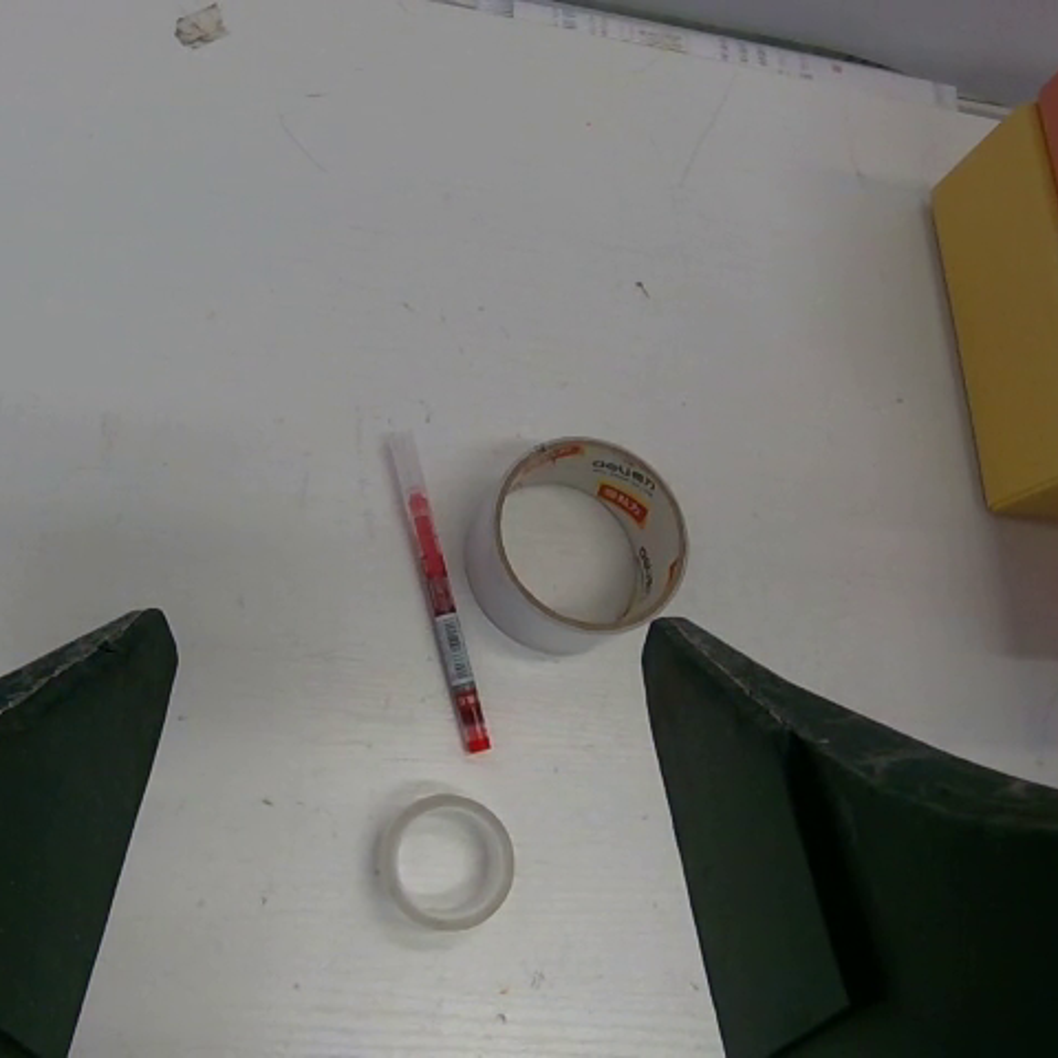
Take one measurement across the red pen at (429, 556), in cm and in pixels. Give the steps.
Real size ≈ 14.4 cm
Opposite edges: (399, 433), (478, 749)
Size in the image = √((478 − 399)² + (749 − 433)²) = 326 px
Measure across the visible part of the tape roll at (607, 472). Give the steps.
Real size ≈ 9.3 cm
Opposite edges: (472, 589), (674, 496)
Size in the image = √((674 − 472)² + (589 − 496)²) = 222 px
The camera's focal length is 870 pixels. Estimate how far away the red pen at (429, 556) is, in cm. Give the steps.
Depth = focal length × real size / size in the image = 870 × 14.4 / 326 = 38.4 cm
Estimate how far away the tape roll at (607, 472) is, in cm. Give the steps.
Depth = focal length × real size / size in the image = 870 × 9.3 / 222 = 36.4 cm
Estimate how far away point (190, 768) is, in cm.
33.6
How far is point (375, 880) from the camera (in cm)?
33.6
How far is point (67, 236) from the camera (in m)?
0.396
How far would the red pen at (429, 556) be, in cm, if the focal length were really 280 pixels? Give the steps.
Depth = focal length × real size / size in the image = 280 × 14.4 / 326 = 12.4 cm
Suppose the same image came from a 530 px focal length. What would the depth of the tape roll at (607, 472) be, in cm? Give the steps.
Depth = focal length × real size / size in the image = 530 × 9.3 / 222 = 22.2 cm
